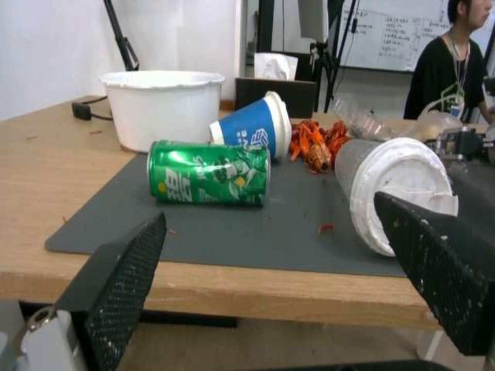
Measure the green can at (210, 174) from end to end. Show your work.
Physical size ≈ 14.1 cm
Edge pixels: (147, 170), (269, 179)
Apparent size = √((269 - 147)² + (179 - 170)²) = 122 px
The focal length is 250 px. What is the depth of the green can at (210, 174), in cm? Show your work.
Depth = focal length · physical size / apparent size = 250 · 14.1 / 122 = 28.9 cm
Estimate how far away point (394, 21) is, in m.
2.258
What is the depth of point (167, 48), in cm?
76.6
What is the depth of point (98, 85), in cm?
80.4
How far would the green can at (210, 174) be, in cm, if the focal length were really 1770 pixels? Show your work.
Depth = focal length · physical size / apparent size = 1770 · 14.1 / 122 = 204.6 cm
